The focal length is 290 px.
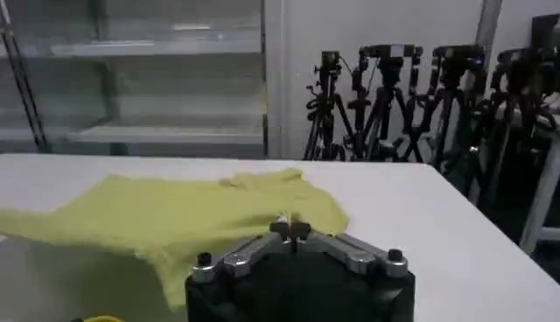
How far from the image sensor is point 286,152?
1755mm

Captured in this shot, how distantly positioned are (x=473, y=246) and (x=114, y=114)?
1.744 metres

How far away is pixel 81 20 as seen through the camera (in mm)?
1382

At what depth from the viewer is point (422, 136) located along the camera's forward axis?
1448 mm

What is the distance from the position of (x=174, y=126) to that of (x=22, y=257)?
1053 mm

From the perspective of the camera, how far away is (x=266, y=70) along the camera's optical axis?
3.342 ft

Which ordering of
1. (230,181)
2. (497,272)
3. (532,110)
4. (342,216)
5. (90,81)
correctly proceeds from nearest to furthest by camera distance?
(497,272), (342,216), (230,181), (532,110), (90,81)

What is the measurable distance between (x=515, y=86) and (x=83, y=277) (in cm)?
157.5

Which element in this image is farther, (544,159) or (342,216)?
(544,159)

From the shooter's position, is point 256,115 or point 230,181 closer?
point 230,181

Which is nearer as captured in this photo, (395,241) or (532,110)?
(395,241)

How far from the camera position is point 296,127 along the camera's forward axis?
67.09 inches

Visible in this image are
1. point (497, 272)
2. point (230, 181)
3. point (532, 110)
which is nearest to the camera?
point (497, 272)

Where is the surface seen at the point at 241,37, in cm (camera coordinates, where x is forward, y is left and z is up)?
(147.0, 21.2, 65.7)

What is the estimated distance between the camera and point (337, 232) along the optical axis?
449 mm

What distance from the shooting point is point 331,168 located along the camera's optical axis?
70.5 centimetres

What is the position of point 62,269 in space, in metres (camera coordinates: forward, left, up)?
(0.375, 0.289, -0.134)

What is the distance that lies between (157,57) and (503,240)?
1615mm

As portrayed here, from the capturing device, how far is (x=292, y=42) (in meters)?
1.588

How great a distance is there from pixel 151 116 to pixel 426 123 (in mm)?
1417

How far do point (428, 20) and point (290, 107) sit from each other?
2.852 feet

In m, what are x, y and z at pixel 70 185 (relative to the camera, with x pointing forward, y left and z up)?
(0.629, 0.467, -0.040)

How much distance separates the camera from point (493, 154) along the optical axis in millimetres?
1240
